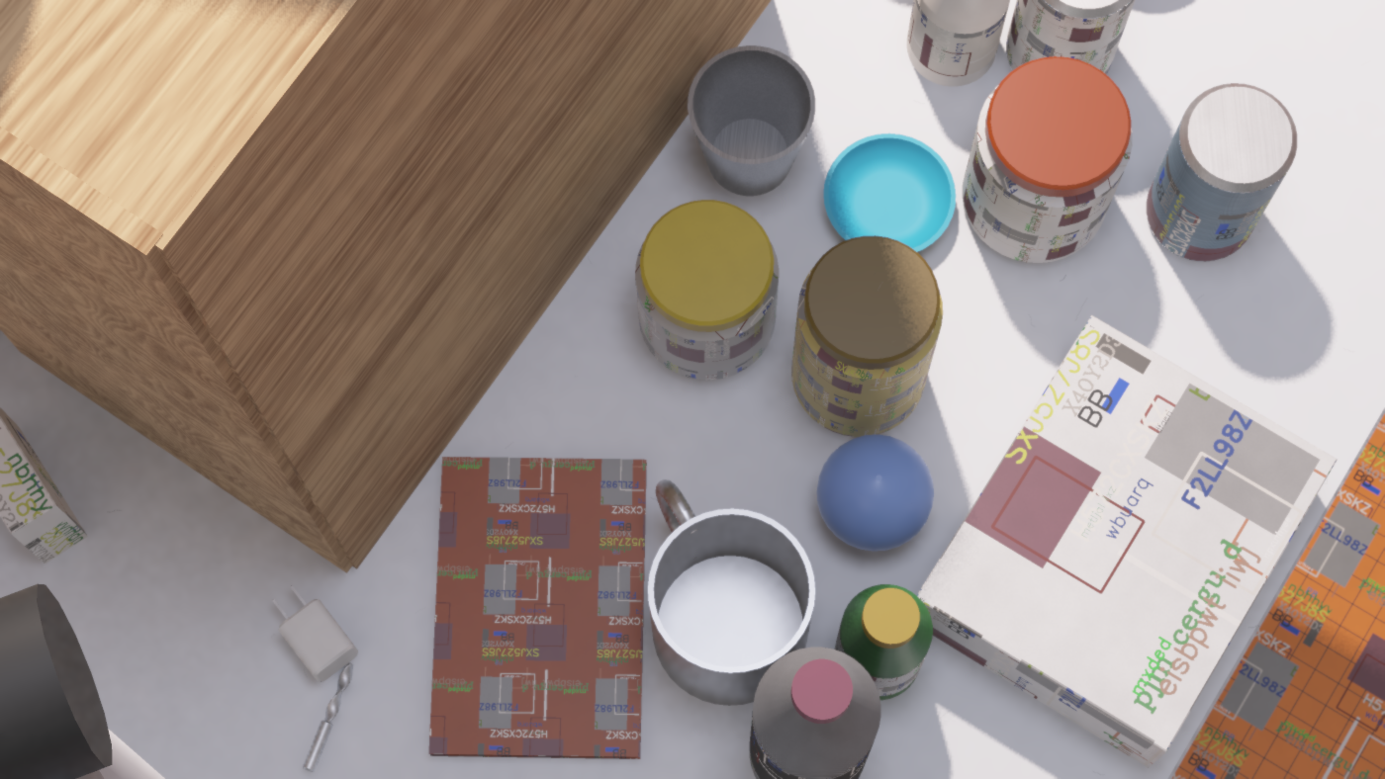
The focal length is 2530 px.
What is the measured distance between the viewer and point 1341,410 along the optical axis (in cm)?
148.8

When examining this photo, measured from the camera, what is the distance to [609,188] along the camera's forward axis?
1.479 metres

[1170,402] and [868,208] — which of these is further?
[868,208]

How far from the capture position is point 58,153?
37.64 inches

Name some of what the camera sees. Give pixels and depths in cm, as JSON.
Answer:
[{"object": "jar", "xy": [866, 335], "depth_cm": 135.4}, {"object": "mug", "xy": [726, 598], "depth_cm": 145.4}]

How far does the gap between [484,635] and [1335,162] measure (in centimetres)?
58.7

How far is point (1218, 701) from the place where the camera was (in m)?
2.276

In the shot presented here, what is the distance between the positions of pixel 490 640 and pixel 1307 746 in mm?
1072

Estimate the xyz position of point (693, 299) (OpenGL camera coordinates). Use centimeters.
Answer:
(0.1, 5.0, -140.5)

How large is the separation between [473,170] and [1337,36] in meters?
0.613

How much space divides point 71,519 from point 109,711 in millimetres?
112

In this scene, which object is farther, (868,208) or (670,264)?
(868,208)

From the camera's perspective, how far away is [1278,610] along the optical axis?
229.9 cm

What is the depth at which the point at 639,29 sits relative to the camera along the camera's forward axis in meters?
1.343

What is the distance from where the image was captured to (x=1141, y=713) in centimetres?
137.5

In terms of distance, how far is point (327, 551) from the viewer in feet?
4.672

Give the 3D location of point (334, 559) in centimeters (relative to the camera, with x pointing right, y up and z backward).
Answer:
(-20.4, -9.7, -143.7)

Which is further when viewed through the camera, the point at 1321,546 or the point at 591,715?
the point at 1321,546
